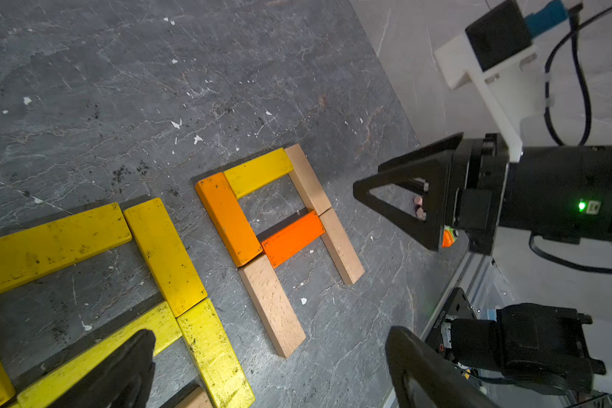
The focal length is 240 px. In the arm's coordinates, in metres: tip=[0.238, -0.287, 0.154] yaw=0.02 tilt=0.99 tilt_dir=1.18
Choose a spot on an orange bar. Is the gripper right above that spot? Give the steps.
Orange bar: at (288, 242)
Where the gripper would land: (191, 334)
Gap right in the image ~ 0.095 m
Gap up in the image ~ 0.084 m
Image right, in the arm's axes = (cos(yaw), sin(yaw)) = (cos(0.02), sin(0.02)) = (1.000, 0.020)
Image up, in the arm's axes = (-sin(yaw), cos(yaw)) = (-0.020, 1.000)
Move = gap right * image right + gap up * image up = 0.095 * (1.000, 0.020) + 0.084 * (-0.020, 1.000) = (0.093, 0.086) m
Target = tip + move = (0.238, -0.287) + (0.093, 0.086) = (0.331, -0.201) m
Distance to move = sqrt(0.093**2 + 0.086**2) = 0.127 m
Lined up (within 0.02 m)? 0.127 >= 0.02, so no
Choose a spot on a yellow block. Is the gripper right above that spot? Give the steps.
Yellow block: at (206, 337)
Where the gripper would land: (191, 334)
Gap right in the image ~ 0.012 m
Gap up in the image ~ -0.002 m
Image right, in the arm's axes = (cos(yaw), sin(yaw)) = (cos(0.02), sin(0.02)) = (1.000, 0.020)
Image up, in the arm's axes = (-sin(yaw), cos(yaw)) = (-0.020, 1.000)
Move = gap right * image right + gap up * image up = 0.012 * (1.000, 0.020) + (-0.002) * (-0.020, 1.000) = (0.012, -0.002) m
Target = tip + move = (0.238, -0.287) + (0.012, -0.002) = (0.250, -0.289) m
Distance to move = sqrt(0.012**2 + (-0.002)**2) = 0.012 m
Lined up (within 0.02 m)? 0.012 < 0.02, so yes
